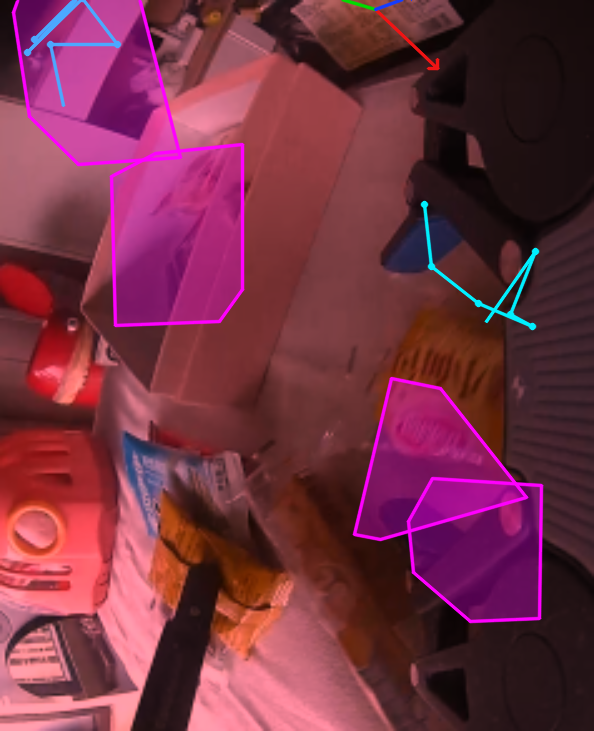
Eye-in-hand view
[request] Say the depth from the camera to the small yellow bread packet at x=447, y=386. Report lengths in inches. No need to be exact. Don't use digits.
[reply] five inches
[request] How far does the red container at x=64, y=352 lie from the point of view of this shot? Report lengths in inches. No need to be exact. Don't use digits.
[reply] thirty-five inches
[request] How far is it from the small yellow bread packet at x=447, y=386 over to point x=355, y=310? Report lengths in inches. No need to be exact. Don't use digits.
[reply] three inches
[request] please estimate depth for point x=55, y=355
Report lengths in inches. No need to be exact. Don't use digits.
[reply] thirty-four inches
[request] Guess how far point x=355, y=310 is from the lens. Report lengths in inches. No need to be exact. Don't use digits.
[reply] eight inches
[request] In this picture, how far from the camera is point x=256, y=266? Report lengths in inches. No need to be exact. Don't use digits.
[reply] nine inches
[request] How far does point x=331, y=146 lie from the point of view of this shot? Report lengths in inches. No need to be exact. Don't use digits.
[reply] nine inches
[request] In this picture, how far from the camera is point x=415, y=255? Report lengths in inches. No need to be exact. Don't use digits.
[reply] five inches
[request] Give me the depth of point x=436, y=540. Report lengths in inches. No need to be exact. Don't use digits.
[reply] four inches
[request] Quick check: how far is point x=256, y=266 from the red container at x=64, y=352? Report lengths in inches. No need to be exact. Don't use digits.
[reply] thirty-three inches
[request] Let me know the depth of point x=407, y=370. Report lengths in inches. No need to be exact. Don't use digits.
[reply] five inches
